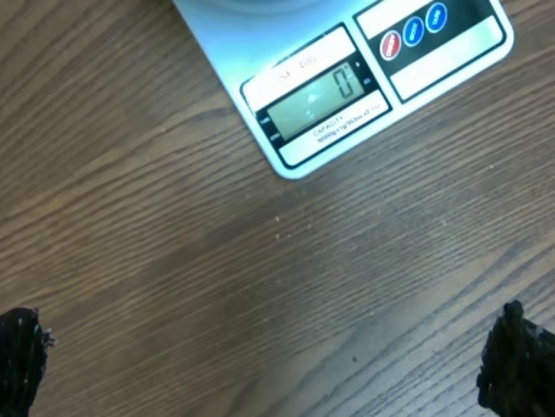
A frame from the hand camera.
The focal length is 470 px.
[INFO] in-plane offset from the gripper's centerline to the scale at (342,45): right 0.039 meters, then up 0.022 meters
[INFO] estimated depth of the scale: 0.255 meters
